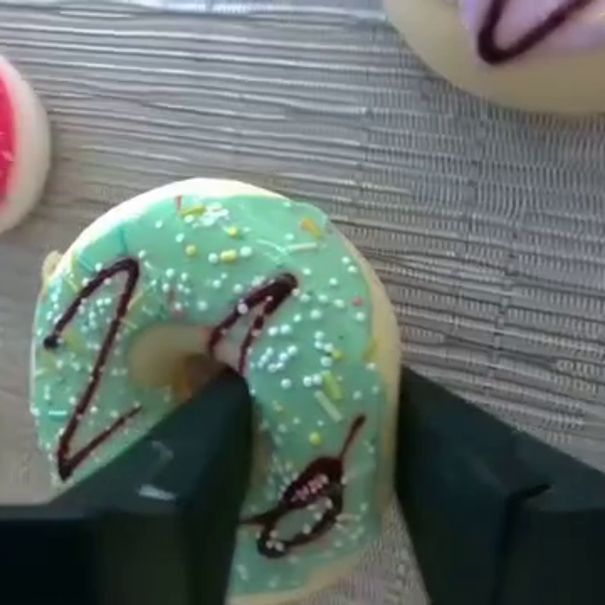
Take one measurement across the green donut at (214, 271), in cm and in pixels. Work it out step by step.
Actual span ≈ 6.9 cm
Opposite edges: (30, 379), (396, 402)
Span in pixels = √((396 - 30)² + (402 - 379)²) = 367 px
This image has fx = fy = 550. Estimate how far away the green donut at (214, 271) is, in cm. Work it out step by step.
Depth = focal length × actual span / span in pixels = 550 × 6.9 / 367 = 10.3 cm
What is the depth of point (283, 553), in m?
0.10
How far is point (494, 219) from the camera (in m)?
0.12
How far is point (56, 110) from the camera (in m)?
0.15
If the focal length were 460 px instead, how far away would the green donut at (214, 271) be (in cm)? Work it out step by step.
Depth = focal length × actual span / span in pixels = 460 × 6.9 / 367 = 8.6 cm
